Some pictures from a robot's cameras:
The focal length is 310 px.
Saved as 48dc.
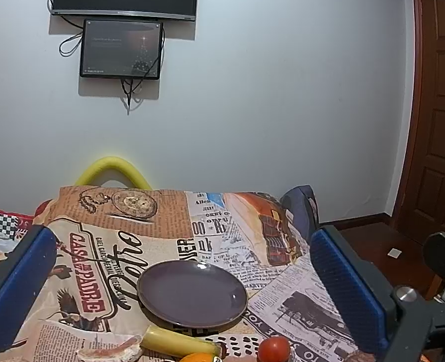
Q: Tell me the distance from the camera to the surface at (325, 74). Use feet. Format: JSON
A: {"value_ft": 5.7}
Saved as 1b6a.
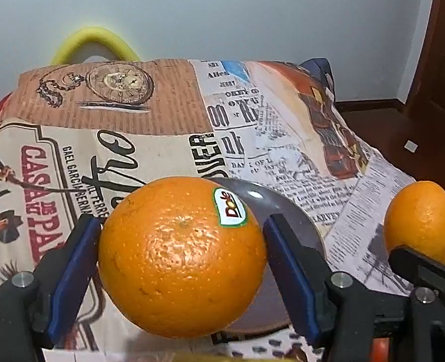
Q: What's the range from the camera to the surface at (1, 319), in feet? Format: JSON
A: {"value_ft": 0.2}
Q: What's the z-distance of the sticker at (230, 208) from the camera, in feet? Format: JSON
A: {"value_ft": 0.4}
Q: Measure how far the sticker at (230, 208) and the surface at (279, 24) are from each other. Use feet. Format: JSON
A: {"value_ft": 4.8}
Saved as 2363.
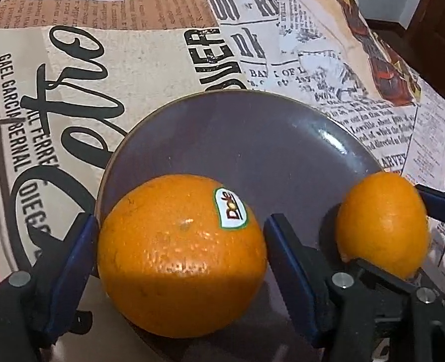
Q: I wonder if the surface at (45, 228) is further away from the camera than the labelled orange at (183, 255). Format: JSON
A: {"value": true}
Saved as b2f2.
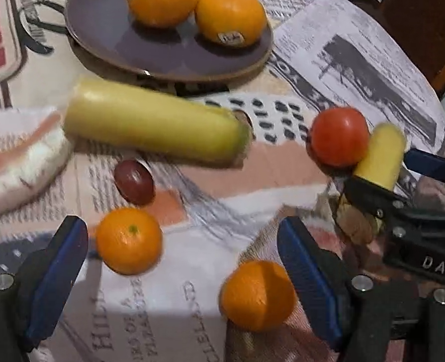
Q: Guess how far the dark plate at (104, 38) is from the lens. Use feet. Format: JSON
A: {"value_ft": 0.7}
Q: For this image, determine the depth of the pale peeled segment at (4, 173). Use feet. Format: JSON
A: {"value_ft": 0.4}
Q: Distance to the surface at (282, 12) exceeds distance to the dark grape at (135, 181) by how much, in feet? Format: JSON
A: {"value_ft": 0.5}
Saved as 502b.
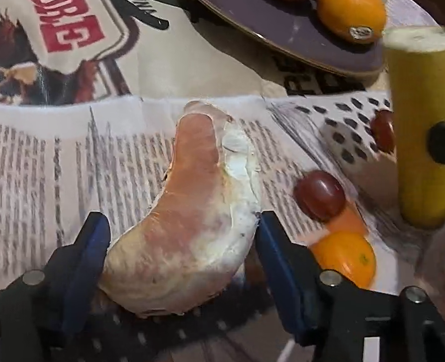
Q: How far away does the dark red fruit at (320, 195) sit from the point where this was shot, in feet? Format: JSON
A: {"value_ft": 0.5}
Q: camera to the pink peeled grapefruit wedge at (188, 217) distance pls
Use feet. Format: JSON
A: {"value_ft": 0.4}
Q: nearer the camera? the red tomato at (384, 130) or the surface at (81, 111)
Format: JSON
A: {"value": "surface at (81, 111)"}
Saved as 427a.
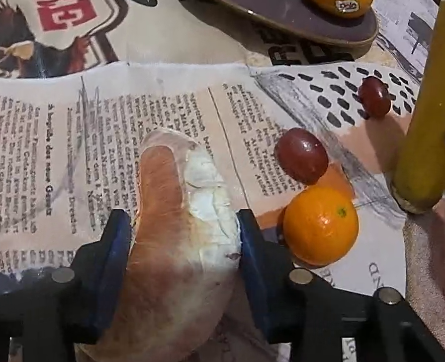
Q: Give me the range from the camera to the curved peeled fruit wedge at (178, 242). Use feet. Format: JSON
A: {"value_ft": 0.4}
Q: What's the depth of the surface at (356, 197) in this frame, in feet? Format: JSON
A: {"value_ft": 0.5}
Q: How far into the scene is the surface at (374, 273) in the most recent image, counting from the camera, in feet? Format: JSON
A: {"value_ft": 0.4}
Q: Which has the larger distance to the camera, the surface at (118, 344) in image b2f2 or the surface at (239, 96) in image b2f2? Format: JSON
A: {"value": "surface at (239, 96) in image b2f2"}
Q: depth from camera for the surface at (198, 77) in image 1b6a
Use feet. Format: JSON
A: {"value_ft": 1.9}
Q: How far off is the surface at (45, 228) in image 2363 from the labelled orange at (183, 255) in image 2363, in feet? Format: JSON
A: {"value_ft": 0.3}
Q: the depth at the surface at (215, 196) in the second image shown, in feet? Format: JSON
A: {"value_ft": 0.4}
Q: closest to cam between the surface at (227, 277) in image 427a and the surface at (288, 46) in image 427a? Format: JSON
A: {"value": "surface at (227, 277) in image 427a"}
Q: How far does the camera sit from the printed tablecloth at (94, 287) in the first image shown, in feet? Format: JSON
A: {"value_ft": 1.6}
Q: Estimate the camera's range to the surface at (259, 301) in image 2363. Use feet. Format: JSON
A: {"value_ft": 0.5}
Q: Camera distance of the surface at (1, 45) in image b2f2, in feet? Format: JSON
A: {"value_ft": 0.6}
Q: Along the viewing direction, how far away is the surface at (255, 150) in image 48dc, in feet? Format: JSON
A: {"value_ft": 5.7}
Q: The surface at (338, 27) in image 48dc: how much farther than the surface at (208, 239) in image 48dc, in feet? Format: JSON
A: {"value_ft": 3.0}
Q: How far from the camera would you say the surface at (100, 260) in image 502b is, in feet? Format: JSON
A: {"value_ft": 0.3}
